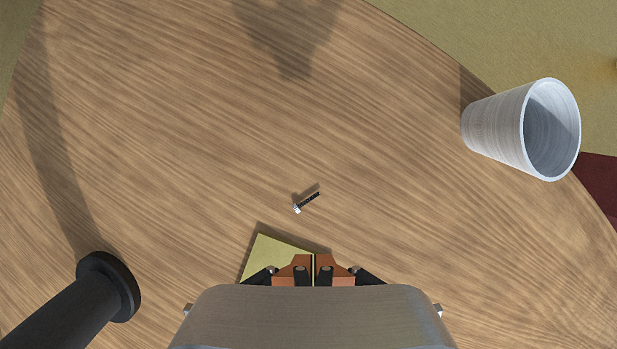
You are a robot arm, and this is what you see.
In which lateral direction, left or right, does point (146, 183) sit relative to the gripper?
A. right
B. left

B

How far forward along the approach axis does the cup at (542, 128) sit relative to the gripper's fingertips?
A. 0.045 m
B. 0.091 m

A

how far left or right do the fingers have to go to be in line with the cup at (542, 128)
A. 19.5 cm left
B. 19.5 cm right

B

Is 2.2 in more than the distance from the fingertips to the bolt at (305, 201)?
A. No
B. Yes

A

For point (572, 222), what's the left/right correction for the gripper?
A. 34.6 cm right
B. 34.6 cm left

A

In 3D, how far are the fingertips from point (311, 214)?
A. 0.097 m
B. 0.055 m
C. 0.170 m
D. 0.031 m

A

